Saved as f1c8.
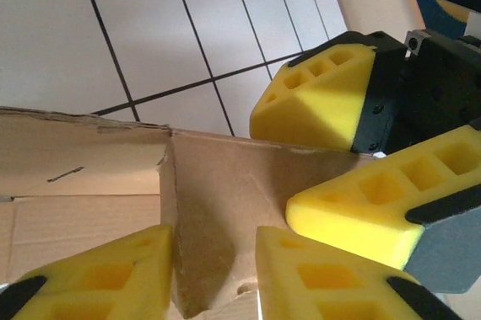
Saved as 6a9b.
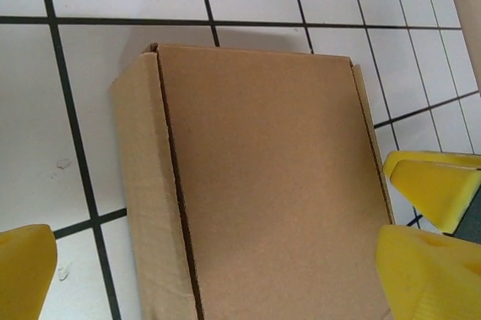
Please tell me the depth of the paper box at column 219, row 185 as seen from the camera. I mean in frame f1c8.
~10.5 centimetres.
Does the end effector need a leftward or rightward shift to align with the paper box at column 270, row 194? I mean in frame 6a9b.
Right.
